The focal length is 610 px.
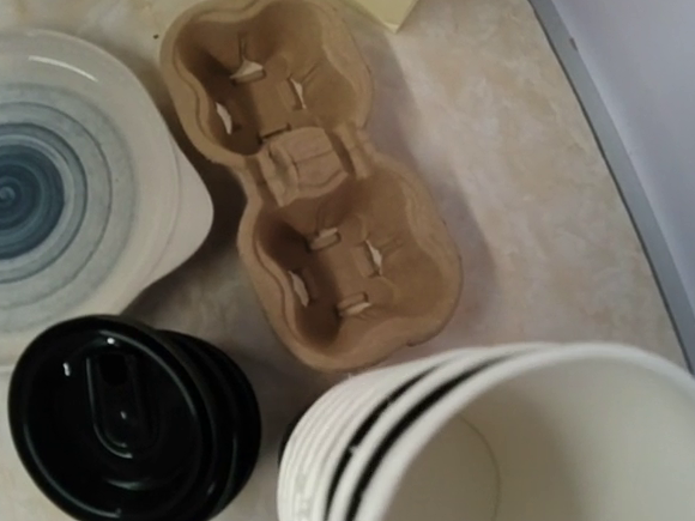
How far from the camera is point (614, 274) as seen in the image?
15.32 inches

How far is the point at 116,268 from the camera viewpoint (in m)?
0.301

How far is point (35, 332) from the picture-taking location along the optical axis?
28.5cm

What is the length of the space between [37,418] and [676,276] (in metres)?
0.416

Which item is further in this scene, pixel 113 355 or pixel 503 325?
pixel 503 325

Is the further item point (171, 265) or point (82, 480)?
point (171, 265)

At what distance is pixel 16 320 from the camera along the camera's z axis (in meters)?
0.284

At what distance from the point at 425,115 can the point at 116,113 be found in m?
0.187

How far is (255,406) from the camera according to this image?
0.873ft

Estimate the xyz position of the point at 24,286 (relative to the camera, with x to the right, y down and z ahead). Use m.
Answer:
(-0.164, 0.014, 0.288)

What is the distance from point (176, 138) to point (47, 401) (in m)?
0.166

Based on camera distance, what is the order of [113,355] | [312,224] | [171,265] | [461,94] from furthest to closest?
[461,94]
[312,224]
[171,265]
[113,355]

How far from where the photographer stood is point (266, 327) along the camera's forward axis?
32.5cm

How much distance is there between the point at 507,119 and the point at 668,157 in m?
0.121

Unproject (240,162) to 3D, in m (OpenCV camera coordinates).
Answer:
(-0.053, -0.048, 0.297)

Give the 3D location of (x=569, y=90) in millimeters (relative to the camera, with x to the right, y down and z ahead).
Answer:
(159, -122, 414)

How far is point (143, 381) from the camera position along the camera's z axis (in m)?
0.236

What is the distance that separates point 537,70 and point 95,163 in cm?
29.9

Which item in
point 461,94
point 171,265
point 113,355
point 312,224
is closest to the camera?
point 113,355

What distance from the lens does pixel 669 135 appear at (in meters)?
0.389

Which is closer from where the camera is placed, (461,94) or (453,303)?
(453,303)

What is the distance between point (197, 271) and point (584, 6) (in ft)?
1.109

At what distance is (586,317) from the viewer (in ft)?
1.235
